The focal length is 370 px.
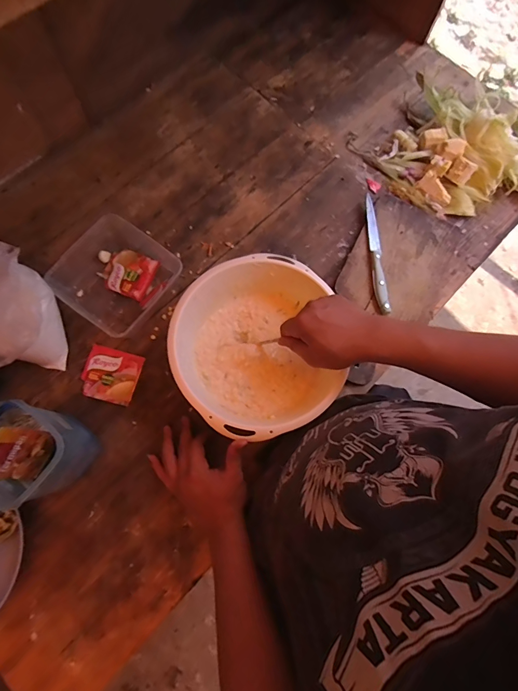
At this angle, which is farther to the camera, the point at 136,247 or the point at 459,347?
the point at 136,247

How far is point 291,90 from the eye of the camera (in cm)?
72.2

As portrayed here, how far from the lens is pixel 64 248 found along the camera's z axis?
60.3 cm

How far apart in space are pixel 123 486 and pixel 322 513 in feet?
1.125

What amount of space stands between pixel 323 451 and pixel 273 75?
737 mm

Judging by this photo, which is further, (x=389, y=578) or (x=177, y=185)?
(x=177, y=185)

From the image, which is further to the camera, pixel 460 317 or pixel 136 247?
pixel 460 317

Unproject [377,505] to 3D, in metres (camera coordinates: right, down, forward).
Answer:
(0.083, 0.112, 0.256)

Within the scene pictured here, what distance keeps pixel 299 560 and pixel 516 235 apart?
1.769m

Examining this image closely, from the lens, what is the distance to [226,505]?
0.475 meters

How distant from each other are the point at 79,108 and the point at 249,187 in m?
0.314

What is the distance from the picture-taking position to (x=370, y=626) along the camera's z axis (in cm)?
19.0

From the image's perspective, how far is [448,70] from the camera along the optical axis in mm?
755

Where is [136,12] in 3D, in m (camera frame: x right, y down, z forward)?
(-0.189, -0.516, 0.566)

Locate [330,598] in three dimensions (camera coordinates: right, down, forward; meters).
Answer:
(0.046, 0.161, 0.233)

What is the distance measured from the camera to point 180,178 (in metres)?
0.660

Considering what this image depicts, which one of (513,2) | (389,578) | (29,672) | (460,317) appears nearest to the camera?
(389,578)

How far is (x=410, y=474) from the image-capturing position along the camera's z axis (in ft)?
0.877

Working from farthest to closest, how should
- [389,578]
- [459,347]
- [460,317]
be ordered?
[460,317] → [459,347] → [389,578]

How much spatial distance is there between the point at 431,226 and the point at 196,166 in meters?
0.439

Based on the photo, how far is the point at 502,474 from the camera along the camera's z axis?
0.667 ft

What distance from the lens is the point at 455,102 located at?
26.69 inches

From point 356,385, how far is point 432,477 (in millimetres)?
328
